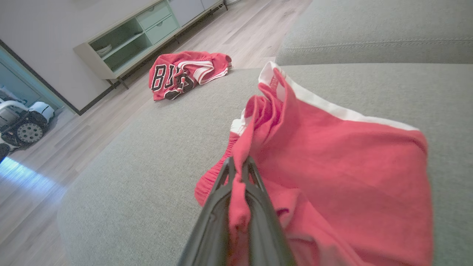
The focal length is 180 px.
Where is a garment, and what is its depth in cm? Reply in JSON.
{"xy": [187, 68], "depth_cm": 41.2}
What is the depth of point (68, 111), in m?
2.142
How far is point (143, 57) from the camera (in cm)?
189.5
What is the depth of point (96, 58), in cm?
160.1
